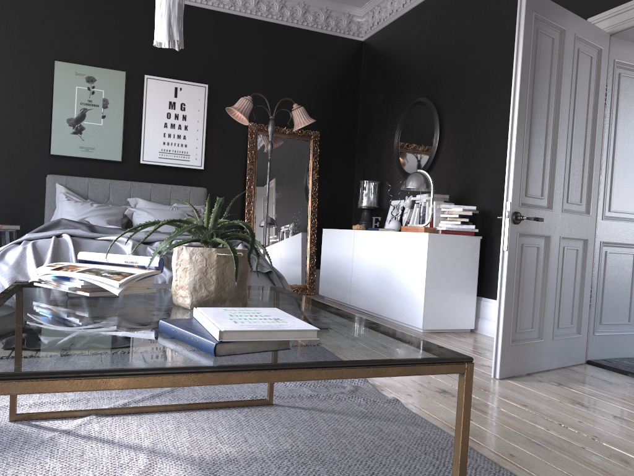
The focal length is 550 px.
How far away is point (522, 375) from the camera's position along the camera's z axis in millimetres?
3510

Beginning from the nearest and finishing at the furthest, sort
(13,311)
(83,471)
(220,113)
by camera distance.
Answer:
1. (13,311)
2. (83,471)
3. (220,113)

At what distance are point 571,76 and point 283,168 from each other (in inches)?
165

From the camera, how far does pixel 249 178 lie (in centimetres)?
702

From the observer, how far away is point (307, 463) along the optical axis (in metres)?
1.95

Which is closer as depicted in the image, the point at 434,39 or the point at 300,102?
the point at 434,39

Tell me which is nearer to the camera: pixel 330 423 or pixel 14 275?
pixel 330 423

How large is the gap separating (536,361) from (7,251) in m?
3.74

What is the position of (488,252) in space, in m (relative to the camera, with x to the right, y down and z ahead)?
(1.56, 0.03, 5.01)

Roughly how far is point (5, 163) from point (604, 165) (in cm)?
594

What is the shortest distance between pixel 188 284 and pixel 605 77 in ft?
11.7

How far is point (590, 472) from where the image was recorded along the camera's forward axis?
2038 millimetres

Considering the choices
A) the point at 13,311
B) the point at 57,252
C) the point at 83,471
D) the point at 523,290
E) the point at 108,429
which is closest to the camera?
the point at 13,311

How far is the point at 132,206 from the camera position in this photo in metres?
6.40

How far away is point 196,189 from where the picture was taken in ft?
22.1

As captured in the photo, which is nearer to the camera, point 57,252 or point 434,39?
point 57,252

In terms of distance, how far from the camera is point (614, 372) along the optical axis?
380 cm

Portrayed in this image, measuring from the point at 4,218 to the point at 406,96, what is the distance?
4779 mm

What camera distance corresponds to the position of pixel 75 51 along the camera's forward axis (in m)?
6.30

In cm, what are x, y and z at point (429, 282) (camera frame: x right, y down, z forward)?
(99, 30, 479)

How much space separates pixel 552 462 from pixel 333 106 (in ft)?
20.0

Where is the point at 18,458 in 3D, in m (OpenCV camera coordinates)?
(-1.01, 0.71, 1.85)

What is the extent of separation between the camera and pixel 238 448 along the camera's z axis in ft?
6.72
